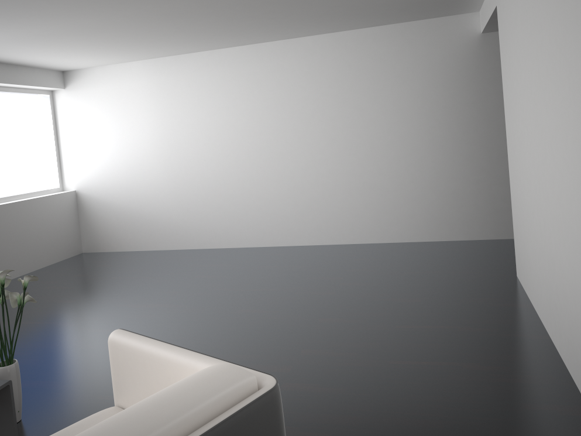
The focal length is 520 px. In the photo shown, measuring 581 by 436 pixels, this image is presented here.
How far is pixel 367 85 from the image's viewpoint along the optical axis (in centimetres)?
581

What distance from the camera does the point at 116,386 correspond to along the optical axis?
2092mm

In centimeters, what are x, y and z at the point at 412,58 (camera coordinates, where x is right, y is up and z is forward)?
(137, 179, 562)

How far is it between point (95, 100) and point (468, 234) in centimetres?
503

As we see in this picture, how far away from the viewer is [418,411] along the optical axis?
2558mm

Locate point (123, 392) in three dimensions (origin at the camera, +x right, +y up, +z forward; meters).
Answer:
(-0.64, -0.66, 2.06)

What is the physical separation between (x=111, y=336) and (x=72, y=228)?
547 centimetres

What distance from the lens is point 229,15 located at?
4547 millimetres

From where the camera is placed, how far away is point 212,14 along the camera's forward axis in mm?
4449

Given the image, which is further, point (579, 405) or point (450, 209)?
point (450, 209)

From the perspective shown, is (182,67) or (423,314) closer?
(423,314)

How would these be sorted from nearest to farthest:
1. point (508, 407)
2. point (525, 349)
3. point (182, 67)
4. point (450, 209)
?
1. point (508, 407)
2. point (525, 349)
3. point (450, 209)
4. point (182, 67)

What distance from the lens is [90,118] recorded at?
22.5 feet

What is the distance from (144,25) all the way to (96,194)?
10.1ft

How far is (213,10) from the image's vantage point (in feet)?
14.1

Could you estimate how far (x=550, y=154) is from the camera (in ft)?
8.75

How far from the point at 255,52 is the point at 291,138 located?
3.71ft

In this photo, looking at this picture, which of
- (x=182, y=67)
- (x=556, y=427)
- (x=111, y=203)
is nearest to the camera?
(x=556, y=427)

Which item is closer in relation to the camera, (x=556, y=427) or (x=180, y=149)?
(x=556, y=427)

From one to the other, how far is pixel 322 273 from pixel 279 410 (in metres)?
3.56

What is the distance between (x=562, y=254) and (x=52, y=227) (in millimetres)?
5994

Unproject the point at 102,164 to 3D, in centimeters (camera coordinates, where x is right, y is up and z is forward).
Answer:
(-254, 73, 693)

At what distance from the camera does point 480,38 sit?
540 centimetres
